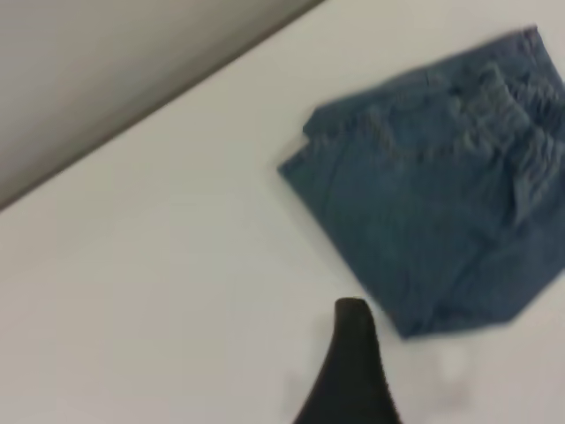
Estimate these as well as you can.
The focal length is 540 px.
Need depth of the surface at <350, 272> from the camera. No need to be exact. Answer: 54 centimetres
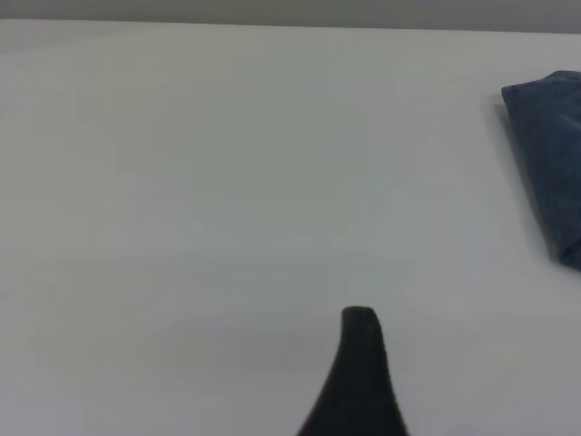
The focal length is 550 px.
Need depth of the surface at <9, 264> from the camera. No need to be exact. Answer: 48 centimetres
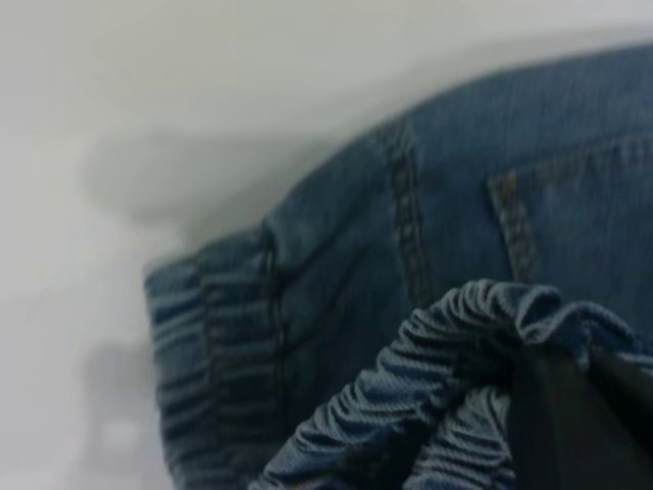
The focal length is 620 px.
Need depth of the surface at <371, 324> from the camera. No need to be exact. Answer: 21 centimetres
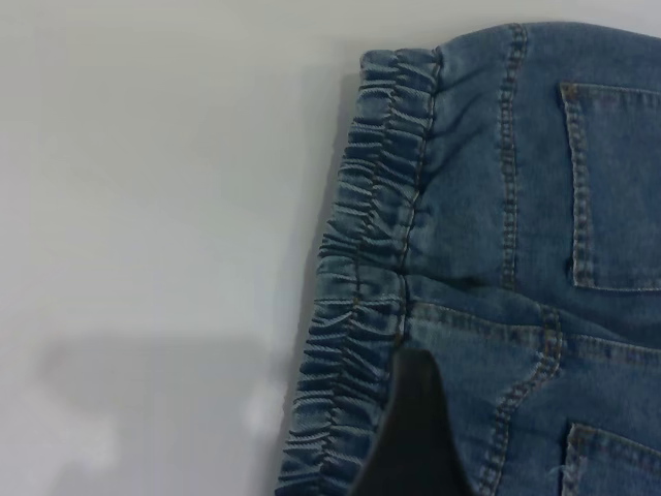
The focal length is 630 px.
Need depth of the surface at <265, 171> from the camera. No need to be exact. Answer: 31 centimetres
